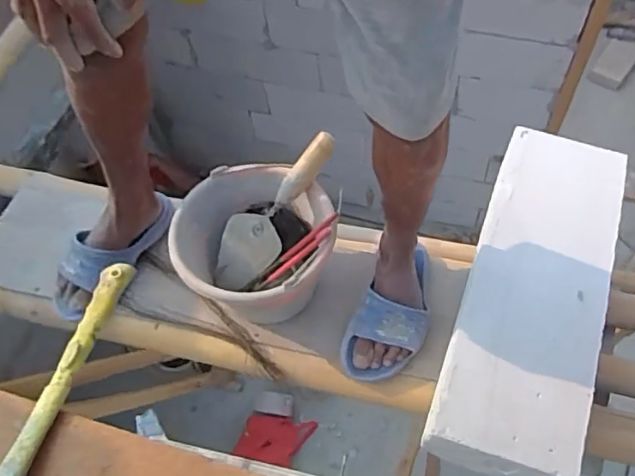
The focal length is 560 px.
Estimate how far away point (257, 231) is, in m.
0.828
